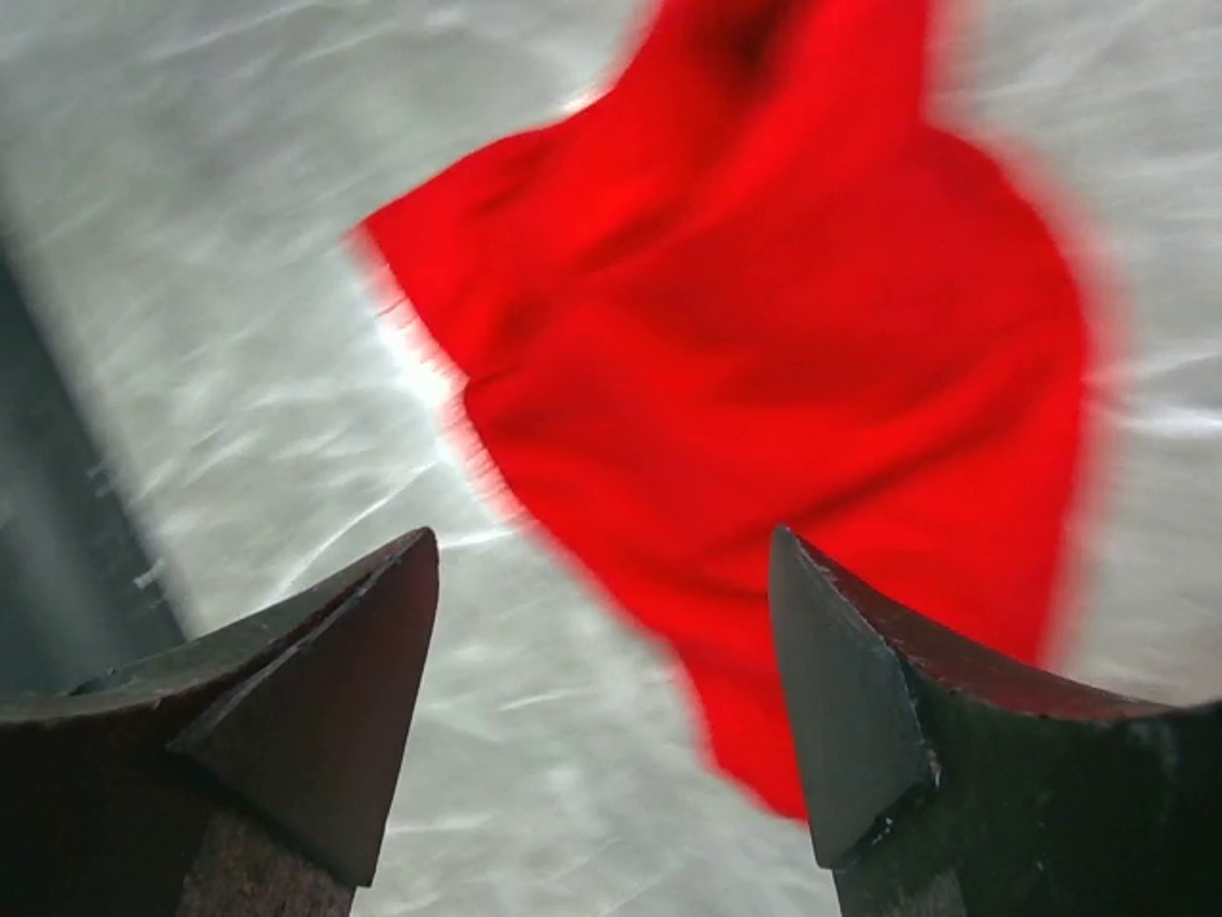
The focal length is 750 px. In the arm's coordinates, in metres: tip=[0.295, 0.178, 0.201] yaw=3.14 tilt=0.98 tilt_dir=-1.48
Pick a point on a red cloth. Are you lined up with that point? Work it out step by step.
Red cloth: pixel (842, 354)
Where the gripper would land if lowered straight down: (673, 538)
Error right in the image ~ 0.070 m
Error up in the image ~ 0.075 m
Image right, in the arm's axes = (cos(yaw), sin(yaw)) = (cos(3.14), sin(3.14)) = (-1.000, 0.002)
Image up, in the arm's axes = (-sin(yaw), cos(yaw)) = (-0.002, -1.000)
Move = error right * image right + error up * image up = 0.070 * (-1.000, 0.002) + 0.075 * (-0.002, -1.000) = (-0.070, -0.075) m
New position = tip + move = (0.295, 0.178) + (-0.070, -0.075) = (0.225, 0.103) m
Distance to move = sqrt((-0.070)**2 + (-0.075)**2) = 0.103 m
Lined up (within 0.02 m)? 0.103 >= 0.02, so no
